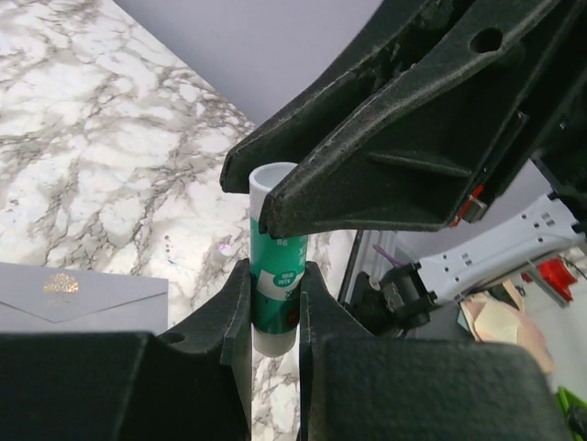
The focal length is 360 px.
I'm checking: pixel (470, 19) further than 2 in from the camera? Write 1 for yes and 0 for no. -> 1
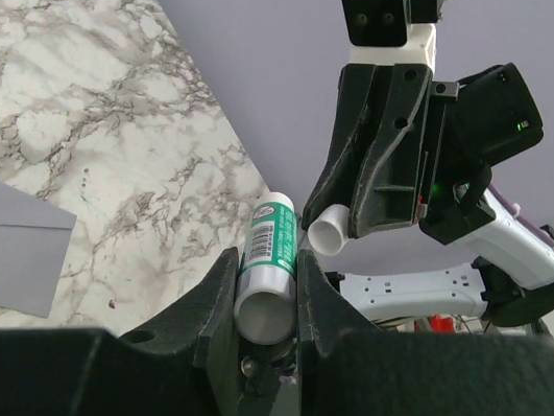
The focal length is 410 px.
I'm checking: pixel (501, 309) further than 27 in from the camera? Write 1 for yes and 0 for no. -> 0
